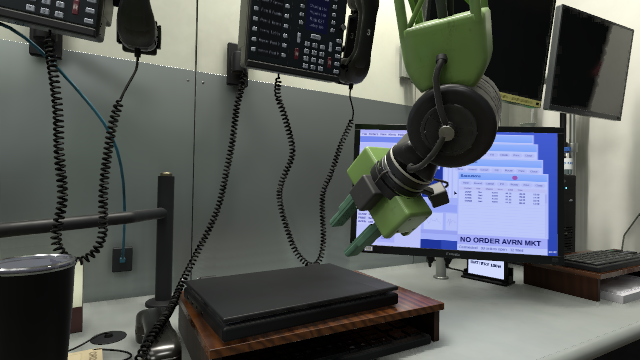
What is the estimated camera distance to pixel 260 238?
1091mm

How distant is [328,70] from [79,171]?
634 millimetres

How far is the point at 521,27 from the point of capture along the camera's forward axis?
109.4cm

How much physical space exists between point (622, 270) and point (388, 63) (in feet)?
3.122

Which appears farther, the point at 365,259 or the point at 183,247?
the point at 365,259

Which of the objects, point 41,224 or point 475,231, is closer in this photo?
point 41,224

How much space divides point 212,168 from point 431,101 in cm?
78.3

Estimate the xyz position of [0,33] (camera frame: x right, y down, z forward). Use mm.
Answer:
(-700, -321, 800)

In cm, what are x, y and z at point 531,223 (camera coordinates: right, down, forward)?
(53.8, 11.1, 92.9)

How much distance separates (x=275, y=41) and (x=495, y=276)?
0.945 meters

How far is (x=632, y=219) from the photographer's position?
1460 mm

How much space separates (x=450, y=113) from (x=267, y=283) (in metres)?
0.467

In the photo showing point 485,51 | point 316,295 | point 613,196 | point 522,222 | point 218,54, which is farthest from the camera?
point 613,196

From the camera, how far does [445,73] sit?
344mm

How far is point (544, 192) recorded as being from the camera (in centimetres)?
93.1

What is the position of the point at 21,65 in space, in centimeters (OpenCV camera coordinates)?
(-66.8, -25.6, 81.7)

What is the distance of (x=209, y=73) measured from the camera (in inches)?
40.13

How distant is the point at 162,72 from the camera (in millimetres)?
960

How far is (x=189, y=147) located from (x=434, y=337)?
0.753m

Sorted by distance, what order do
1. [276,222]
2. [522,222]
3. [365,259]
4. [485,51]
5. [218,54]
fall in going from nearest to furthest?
1. [485,51]
2. [522,222]
3. [218,54]
4. [276,222]
5. [365,259]

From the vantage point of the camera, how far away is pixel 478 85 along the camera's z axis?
35.8 cm

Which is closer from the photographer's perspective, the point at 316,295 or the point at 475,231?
the point at 316,295

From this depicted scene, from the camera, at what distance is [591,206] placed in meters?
1.586
